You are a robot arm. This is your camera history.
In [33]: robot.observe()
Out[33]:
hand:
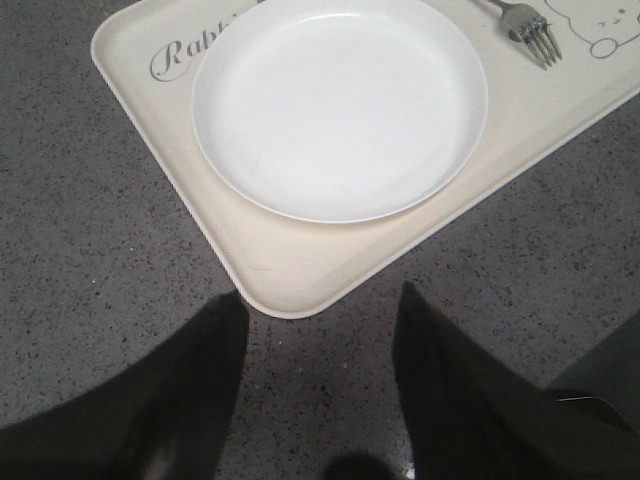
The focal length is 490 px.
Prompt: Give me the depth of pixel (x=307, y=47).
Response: 35.1 cm.

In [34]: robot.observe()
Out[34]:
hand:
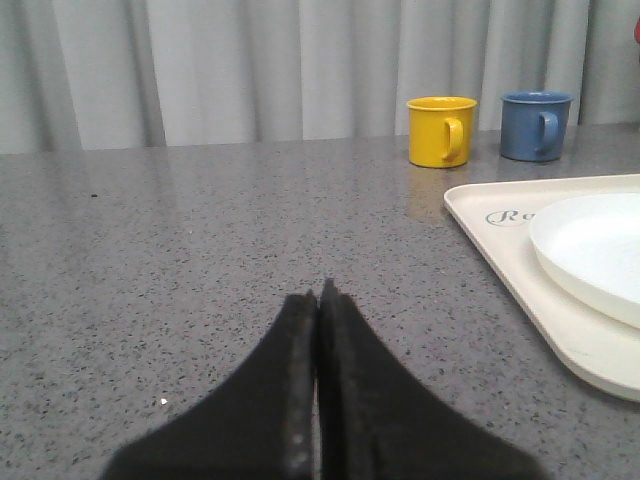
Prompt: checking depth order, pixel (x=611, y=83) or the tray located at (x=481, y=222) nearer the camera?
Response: The tray located at (x=481, y=222).

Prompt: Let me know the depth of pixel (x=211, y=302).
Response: 30.8 cm.

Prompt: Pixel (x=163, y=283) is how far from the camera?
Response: 33.5 cm.

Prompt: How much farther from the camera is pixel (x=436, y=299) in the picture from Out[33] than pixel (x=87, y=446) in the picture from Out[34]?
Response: 6.2 cm.

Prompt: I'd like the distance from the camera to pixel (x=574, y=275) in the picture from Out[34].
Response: 27.1 cm.

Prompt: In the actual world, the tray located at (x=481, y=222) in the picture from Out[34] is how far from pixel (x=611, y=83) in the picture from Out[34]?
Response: 47.2 cm.

